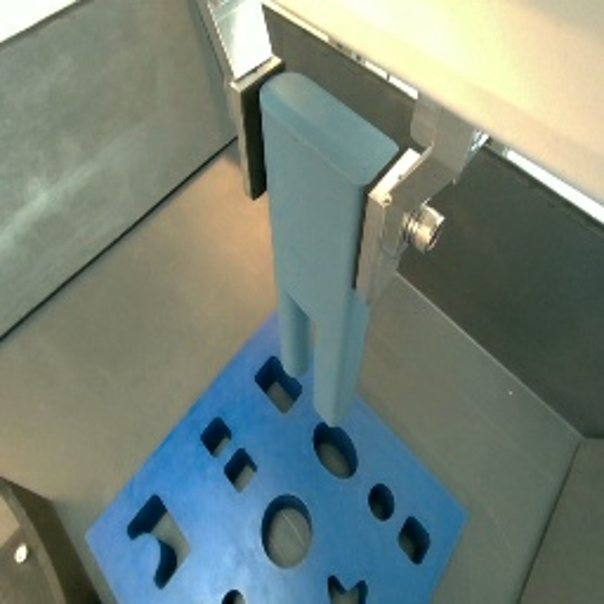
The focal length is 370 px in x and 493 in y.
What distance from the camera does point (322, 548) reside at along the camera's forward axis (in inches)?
11.72

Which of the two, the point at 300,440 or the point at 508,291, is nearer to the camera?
the point at 300,440

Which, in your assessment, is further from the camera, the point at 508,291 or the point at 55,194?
the point at 55,194

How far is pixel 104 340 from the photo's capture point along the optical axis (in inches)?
17.04

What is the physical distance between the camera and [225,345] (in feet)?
1.407

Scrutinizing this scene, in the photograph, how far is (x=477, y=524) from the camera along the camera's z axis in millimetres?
350

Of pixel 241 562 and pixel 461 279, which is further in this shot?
pixel 461 279

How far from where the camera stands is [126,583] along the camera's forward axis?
288mm

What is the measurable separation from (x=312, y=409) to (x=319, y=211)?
0.796 feet

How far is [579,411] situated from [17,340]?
62.7 centimetres

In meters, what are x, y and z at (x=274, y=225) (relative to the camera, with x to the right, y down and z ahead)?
(-0.008, -0.024, 0.154)

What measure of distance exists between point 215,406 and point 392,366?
0.199 meters

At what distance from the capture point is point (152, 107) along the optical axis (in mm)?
494

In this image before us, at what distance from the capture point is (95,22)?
40.8 centimetres

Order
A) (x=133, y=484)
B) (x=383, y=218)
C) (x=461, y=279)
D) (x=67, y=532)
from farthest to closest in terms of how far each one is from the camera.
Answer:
(x=461, y=279)
(x=67, y=532)
(x=133, y=484)
(x=383, y=218)

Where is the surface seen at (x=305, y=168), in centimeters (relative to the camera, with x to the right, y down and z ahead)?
(0.3, -3.3, 12.1)

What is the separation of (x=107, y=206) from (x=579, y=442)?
59.1 centimetres

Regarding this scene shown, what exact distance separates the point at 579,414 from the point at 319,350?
351mm

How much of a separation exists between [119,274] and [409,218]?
17.58 inches

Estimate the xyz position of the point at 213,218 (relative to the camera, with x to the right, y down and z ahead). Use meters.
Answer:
(-0.113, -0.087, 0.509)

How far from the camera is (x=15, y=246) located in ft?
1.418

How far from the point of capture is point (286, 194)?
5.38 inches

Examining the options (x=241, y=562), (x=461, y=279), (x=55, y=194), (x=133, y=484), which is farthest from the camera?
(x=55, y=194)
